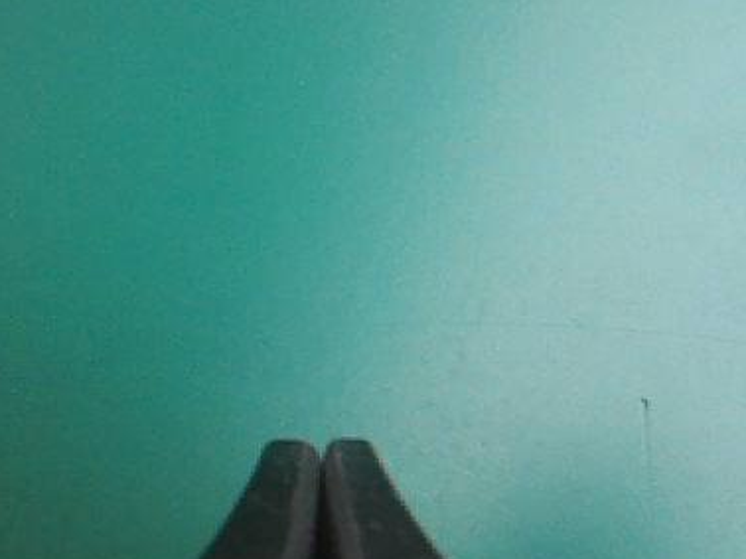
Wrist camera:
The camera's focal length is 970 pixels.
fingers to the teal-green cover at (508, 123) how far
Approximately 19.8 cm
